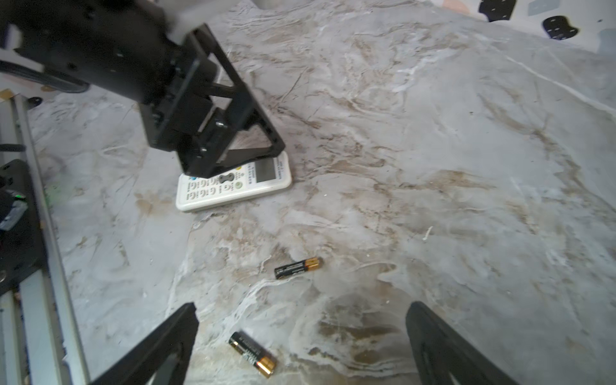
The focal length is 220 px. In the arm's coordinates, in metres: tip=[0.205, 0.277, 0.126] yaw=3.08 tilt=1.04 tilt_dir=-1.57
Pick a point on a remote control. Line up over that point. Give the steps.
Remote control: pixel (260, 178)
Spot straight below the gripper: (316, 326)
Offset right in the image: about -0.056 m
Offset up in the image: about 0.135 m
Image right, in the arm's axes = (cos(yaw), sin(yaw)) = (cos(3.08), sin(3.08)) = (-0.998, 0.062)
Image up, in the arm's axes = (-sin(yaw), cos(yaw)) = (-0.062, -0.998)
Move = offset right * image right + offset up * image up = -0.056 * (-0.998, 0.062) + 0.135 * (-0.062, -0.998) = (0.048, -0.138) m
Target = tip + move = (0.205, 0.277) + (0.048, -0.138) = (0.253, 0.139) m
Length of the move = sqrt(0.048^2 + (-0.138)^2) = 0.146 m
Lined up before moving (within 0.02 m)? 0.146 >= 0.02, so no
